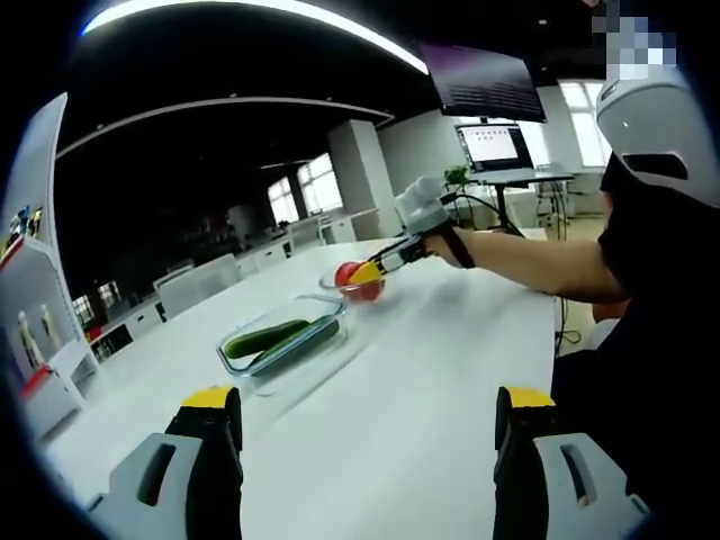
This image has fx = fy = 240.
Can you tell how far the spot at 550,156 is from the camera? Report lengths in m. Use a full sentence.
The spot at 550,156 is at a depth of 2.755 m.
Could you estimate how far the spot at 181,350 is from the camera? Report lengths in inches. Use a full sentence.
Relative to the camera, the spot at 181,350 sits at a depth of 18.0 in.
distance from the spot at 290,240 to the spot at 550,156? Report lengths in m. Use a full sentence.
The vector from the spot at 290,240 to the spot at 550,156 has a length of 4.287 m.
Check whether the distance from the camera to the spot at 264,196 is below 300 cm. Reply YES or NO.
NO
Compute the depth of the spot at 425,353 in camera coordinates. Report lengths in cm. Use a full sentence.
Seen from the camera, the spot at 425,353 lies at a depth of 27.8 cm.
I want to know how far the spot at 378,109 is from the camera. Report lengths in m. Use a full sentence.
The distance from the camera to the spot at 378,109 is 3.851 m.
